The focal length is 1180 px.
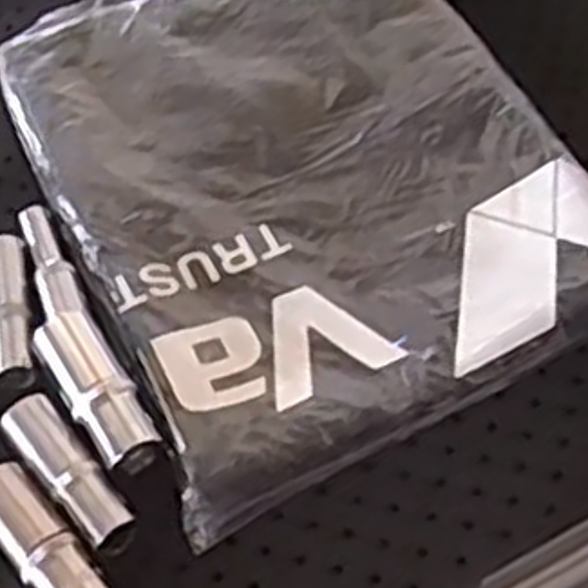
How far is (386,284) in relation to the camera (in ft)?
1.835

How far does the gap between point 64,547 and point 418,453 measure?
15.5 cm

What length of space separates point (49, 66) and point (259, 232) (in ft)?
0.547

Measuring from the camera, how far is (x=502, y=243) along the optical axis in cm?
55.9

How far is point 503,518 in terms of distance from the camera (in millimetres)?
496

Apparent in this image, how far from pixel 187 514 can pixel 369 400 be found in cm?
9.1

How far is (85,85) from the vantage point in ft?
2.087

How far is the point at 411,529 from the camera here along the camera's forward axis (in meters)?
0.501

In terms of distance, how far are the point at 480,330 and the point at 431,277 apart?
0.130ft

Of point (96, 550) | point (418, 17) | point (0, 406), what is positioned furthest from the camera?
point (418, 17)

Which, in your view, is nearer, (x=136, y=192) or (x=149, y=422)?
(x=149, y=422)

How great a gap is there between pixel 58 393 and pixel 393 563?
0.539 feet

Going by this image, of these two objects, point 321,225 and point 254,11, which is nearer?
point 321,225

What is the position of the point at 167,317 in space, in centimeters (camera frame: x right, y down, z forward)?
(-5.9, 1.1, 55.0)

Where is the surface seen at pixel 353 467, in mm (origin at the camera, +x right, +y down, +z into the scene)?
(26, 75, 521)

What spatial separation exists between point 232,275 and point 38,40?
205 mm

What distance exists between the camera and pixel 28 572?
487 millimetres

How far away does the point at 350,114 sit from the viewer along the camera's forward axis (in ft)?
2.019

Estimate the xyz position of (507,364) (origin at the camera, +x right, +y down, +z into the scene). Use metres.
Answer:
(0.095, 0.031, 0.525)

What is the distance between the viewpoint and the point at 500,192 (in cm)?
57.4

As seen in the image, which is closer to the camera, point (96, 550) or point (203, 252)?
point (96, 550)

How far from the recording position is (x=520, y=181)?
57.2 centimetres

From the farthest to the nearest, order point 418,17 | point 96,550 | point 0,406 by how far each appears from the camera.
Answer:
1. point 418,17
2. point 0,406
3. point 96,550
